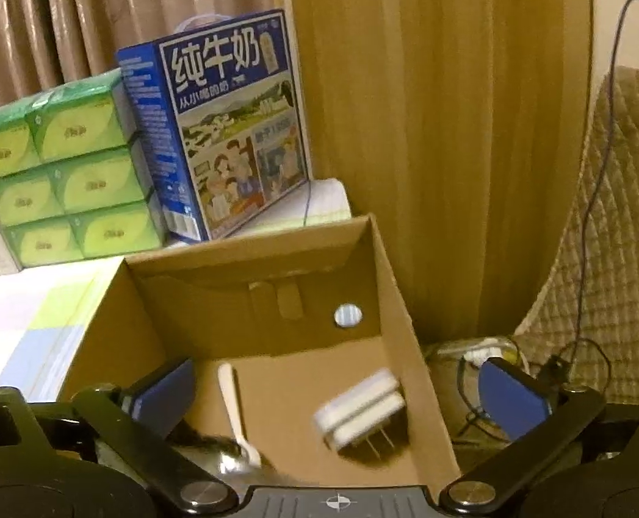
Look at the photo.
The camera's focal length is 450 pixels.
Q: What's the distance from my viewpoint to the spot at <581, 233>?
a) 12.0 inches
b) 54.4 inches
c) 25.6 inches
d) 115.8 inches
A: c
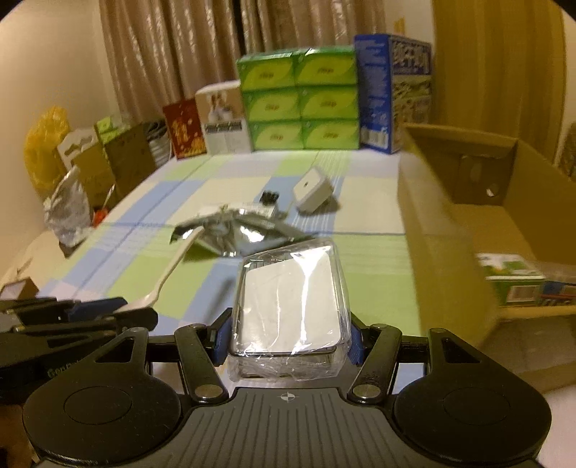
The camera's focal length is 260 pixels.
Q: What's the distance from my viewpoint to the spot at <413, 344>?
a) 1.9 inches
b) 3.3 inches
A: b
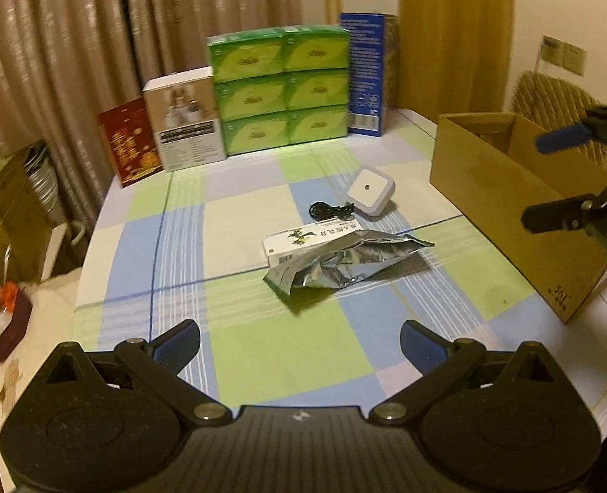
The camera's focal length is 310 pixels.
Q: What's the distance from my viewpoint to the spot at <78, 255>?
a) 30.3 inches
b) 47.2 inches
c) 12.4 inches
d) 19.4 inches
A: b
